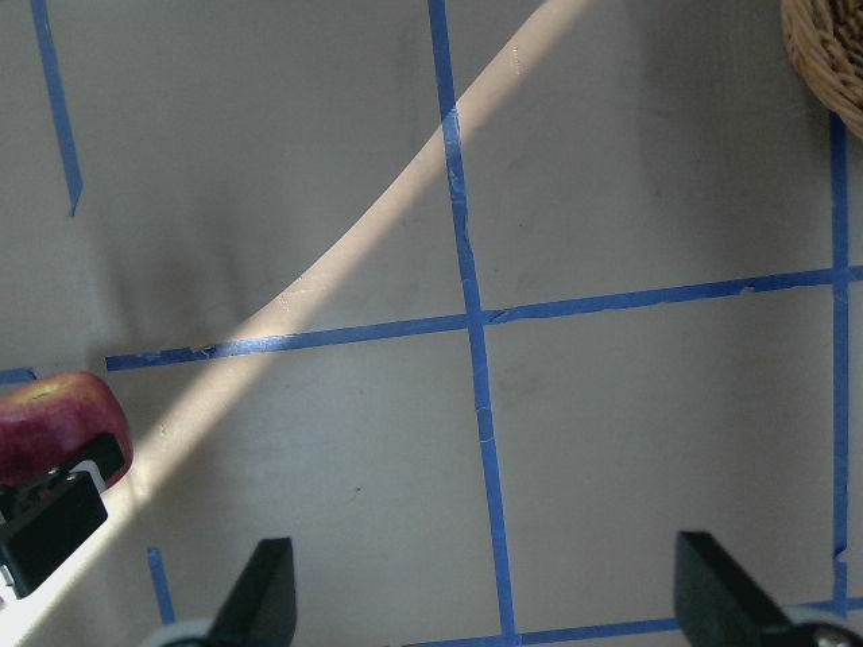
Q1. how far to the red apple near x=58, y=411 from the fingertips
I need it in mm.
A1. 293 millimeters

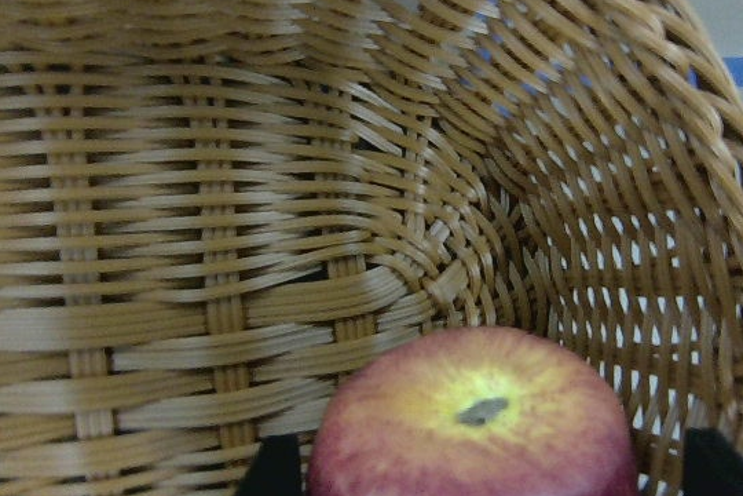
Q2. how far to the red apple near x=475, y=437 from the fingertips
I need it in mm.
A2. 28 millimeters

